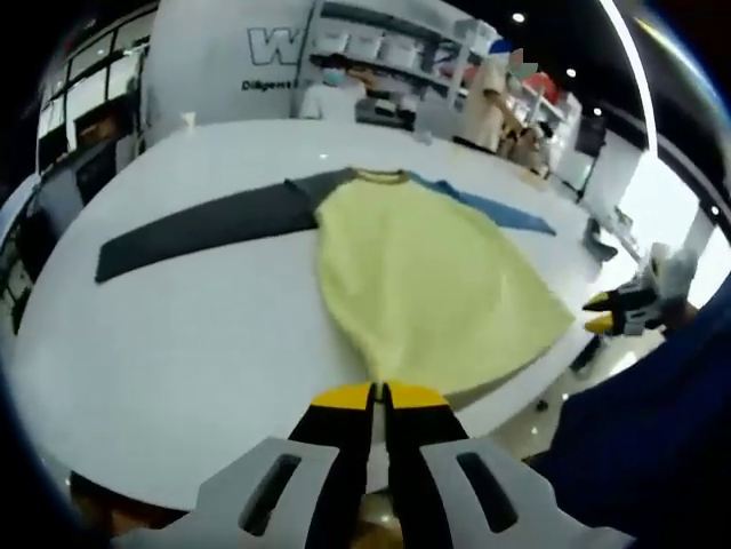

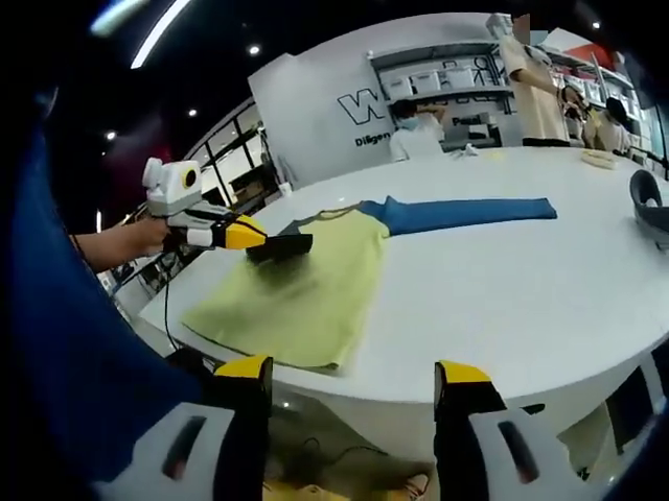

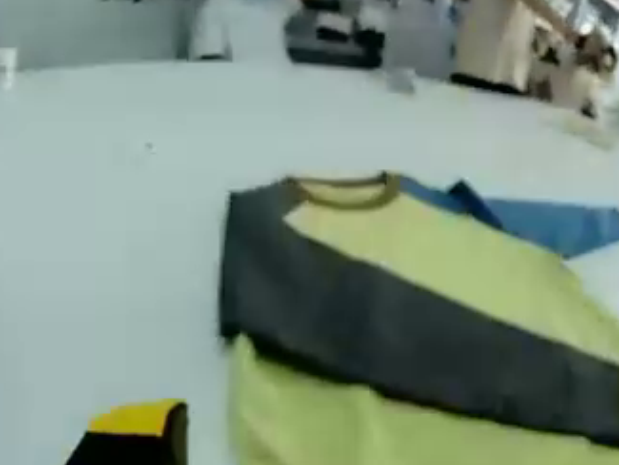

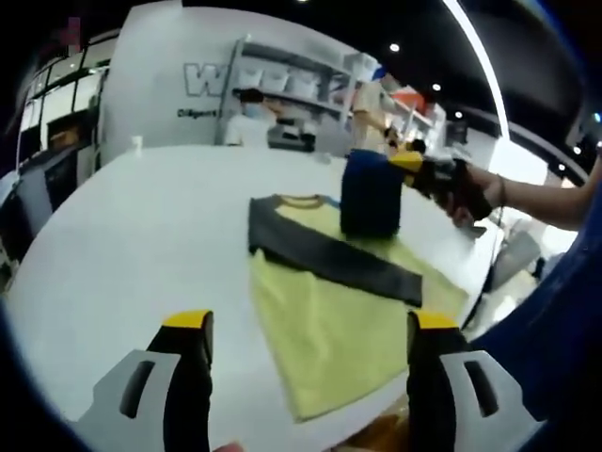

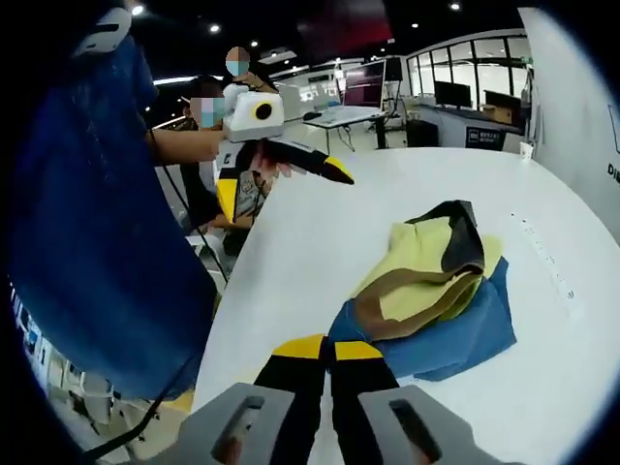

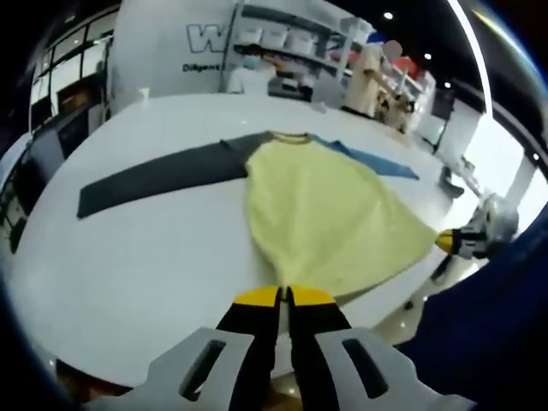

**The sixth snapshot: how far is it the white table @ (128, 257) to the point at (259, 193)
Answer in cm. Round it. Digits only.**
20

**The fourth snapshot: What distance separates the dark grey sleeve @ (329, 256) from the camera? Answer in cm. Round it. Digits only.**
32

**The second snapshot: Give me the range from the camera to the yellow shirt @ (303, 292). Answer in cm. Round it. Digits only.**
30

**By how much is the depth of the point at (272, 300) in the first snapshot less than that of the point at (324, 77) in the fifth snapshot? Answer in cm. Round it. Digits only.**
405

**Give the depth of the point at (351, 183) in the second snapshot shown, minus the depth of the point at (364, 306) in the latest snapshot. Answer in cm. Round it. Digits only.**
77

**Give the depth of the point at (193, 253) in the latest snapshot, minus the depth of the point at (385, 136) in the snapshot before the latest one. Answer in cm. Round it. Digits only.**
-75

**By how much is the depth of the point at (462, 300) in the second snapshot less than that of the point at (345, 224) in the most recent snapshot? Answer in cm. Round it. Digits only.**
6

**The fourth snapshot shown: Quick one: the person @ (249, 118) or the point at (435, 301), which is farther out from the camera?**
person @ (249, 118)

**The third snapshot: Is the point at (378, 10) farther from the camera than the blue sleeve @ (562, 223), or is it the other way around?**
point at (378, 10)

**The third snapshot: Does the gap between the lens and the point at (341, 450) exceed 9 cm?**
yep

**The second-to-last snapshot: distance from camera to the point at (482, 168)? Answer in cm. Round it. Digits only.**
50

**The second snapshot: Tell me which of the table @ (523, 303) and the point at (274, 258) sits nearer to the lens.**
table @ (523, 303)

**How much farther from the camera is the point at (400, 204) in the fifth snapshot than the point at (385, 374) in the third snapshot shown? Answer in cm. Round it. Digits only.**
17

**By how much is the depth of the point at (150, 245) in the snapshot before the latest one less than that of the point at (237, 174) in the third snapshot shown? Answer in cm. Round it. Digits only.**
23

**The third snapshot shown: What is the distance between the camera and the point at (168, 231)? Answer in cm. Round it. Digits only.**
35

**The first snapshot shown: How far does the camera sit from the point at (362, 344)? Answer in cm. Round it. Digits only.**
18

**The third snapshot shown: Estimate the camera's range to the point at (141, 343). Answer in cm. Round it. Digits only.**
24

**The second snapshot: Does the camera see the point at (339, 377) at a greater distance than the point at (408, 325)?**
nope

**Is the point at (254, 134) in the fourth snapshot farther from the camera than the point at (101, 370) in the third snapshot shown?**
yep

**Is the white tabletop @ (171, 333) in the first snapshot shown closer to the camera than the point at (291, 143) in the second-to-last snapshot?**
yep

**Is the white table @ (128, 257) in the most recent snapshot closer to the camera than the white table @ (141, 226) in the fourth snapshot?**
yep

